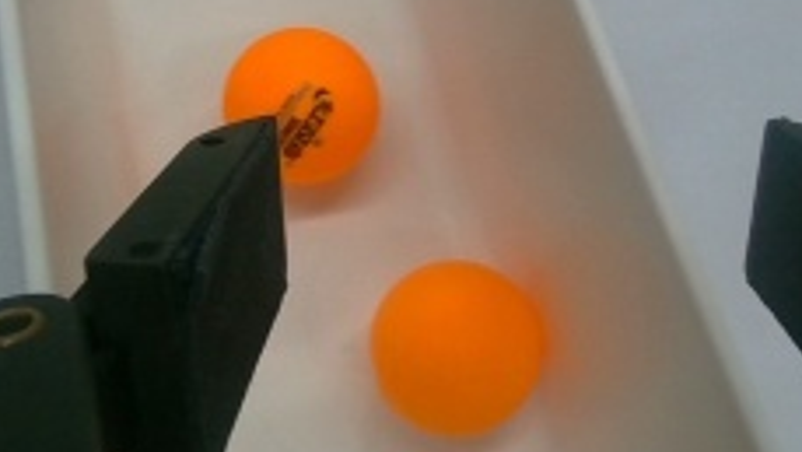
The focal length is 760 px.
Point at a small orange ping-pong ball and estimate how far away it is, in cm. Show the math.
Location: (299, 78)
Opposite edges: (253, 44), (359, 156)
Size in the image = sqrt((359 - 253)^2 + (156 - 44)^2) = 154 px
True size: about 3.8 cm
Distance = focal length * true size / size in the image = 760 * 3.8 / 154 = 18.8 cm
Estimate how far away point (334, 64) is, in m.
0.186
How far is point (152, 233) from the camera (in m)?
0.072
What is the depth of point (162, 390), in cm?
7.1
